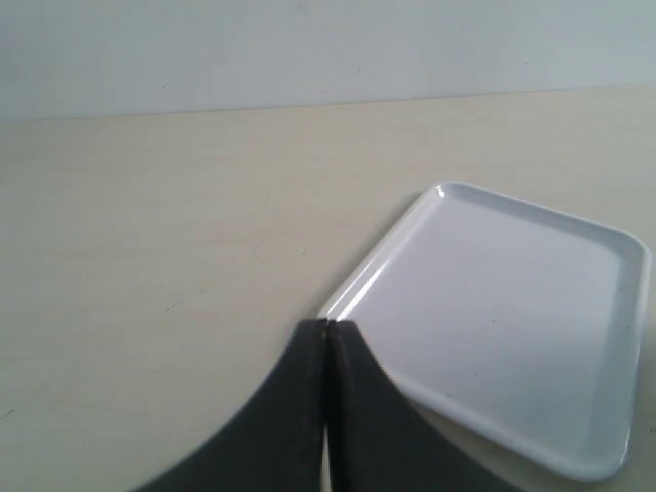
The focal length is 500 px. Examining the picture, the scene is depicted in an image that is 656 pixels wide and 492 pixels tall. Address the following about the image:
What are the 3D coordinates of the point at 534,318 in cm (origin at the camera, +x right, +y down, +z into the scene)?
(15.4, 7.0, 37.5)

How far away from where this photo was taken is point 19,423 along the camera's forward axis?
29.7 centimetres

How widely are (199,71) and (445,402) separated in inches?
19.52

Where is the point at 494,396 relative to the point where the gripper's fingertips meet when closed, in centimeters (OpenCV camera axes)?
(10.4, 7.7, 20.0)

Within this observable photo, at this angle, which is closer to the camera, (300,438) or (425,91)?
(300,438)

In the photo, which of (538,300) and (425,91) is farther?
(425,91)

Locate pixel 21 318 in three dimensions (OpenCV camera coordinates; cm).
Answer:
(-21.8, 6.8, 36.4)

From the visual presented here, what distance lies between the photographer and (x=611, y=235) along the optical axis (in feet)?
1.496

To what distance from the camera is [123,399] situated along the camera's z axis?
0.312 metres

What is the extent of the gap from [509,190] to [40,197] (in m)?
0.467

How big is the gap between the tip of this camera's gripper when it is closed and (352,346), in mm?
21

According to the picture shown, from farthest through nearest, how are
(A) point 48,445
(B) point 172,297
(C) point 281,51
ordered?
(C) point 281,51 > (B) point 172,297 > (A) point 48,445

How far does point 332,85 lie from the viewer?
68.7 centimetres

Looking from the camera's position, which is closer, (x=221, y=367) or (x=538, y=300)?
(x=221, y=367)

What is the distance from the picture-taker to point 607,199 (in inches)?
20.30

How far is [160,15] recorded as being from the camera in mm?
583

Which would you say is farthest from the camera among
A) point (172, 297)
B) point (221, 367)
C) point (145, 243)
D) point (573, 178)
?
point (573, 178)

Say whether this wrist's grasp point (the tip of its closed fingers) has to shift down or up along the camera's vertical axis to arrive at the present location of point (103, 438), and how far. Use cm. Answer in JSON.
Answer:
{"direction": "down", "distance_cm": 9.1}

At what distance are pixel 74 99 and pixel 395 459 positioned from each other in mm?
664

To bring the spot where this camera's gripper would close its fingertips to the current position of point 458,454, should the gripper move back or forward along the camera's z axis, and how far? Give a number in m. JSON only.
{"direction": "back", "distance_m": 0.052}

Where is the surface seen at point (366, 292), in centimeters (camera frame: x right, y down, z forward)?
(3.1, 5.4, 39.1)

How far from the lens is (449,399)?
0.316 m

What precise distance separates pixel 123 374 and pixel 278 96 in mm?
446

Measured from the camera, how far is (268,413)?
0.077 meters

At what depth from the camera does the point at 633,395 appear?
1.059 feet

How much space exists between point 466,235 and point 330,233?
0.404 ft

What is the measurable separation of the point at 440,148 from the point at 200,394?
406 mm
